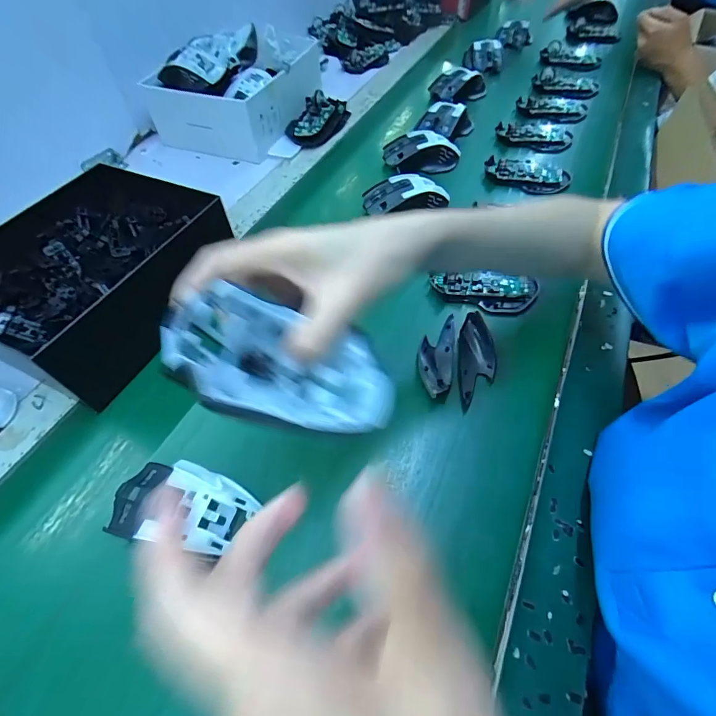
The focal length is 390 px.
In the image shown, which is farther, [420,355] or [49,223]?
[49,223]

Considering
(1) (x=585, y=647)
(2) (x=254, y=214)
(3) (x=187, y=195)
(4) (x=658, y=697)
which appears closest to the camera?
(4) (x=658, y=697)

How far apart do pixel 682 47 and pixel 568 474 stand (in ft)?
2.899

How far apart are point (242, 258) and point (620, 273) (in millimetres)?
264

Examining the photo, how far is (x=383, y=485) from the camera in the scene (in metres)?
0.314

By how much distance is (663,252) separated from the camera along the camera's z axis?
0.248 metres

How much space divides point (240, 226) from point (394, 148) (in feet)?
0.839

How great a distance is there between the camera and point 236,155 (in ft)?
1.980

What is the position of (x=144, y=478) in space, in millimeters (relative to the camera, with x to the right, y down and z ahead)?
(-166, 94, 301)

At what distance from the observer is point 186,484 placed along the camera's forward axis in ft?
0.936

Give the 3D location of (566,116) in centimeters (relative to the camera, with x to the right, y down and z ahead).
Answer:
(34.6, -39.9, 64.2)

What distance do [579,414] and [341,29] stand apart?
0.936 meters

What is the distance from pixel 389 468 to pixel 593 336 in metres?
0.253

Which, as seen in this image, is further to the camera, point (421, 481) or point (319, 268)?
point (421, 481)

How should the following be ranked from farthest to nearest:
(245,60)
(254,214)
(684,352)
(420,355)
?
1. (245,60)
2. (254,214)
3. (420,355)
4. (684,352)

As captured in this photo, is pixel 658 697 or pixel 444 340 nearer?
pixel 658 697

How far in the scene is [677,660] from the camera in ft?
0.586

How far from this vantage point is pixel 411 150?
1.805 ft

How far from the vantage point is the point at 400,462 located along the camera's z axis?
12.79 inches

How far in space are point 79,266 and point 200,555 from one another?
0.347 metres

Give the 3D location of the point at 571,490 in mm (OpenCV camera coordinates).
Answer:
(170, 106, 309)

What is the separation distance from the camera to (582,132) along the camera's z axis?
61.7cm

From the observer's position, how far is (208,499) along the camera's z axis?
283mm
